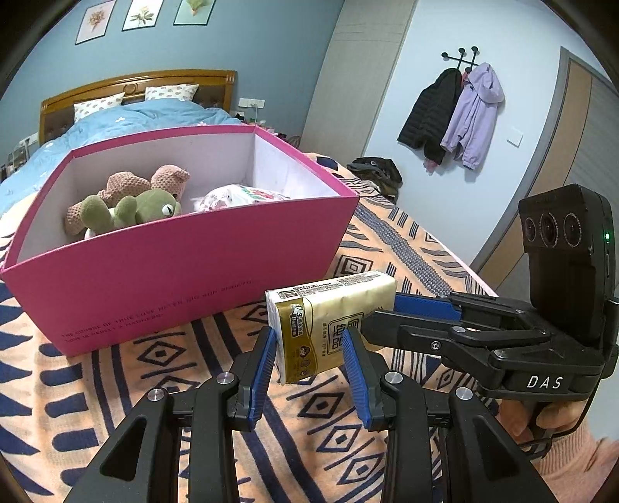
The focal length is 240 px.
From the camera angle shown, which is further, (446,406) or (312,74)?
(312,74)

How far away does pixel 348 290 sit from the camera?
0.398 feet

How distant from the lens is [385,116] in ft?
4.726

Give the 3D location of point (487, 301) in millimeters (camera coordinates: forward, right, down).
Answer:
(141, 130, 21)

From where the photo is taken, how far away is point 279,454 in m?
0.132

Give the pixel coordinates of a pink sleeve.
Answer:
(573, 464)

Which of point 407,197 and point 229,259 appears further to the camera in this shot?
point 407,197

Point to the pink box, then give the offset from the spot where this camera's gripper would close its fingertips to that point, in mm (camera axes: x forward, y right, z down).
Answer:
[174, 279], offset (14, -93, -31)

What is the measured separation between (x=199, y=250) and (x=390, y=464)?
149 mm

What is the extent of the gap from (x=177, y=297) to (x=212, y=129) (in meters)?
0.259

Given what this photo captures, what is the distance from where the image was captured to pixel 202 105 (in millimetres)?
1411

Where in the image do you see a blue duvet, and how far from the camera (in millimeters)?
[147, 116], 994 millimeters

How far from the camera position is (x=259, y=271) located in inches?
7.62

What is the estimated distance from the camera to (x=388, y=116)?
4.668 feet

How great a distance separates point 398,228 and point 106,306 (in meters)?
0.430

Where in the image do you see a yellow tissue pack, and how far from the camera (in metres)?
[329, 321], 0.119 metres

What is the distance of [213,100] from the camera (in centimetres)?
144.2

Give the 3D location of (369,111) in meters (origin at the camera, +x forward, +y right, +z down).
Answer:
(1.519, 0.454, -1.266)

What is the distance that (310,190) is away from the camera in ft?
0.829

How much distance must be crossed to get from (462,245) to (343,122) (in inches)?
54.98

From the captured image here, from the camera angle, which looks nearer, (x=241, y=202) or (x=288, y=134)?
(x=241, y=202)
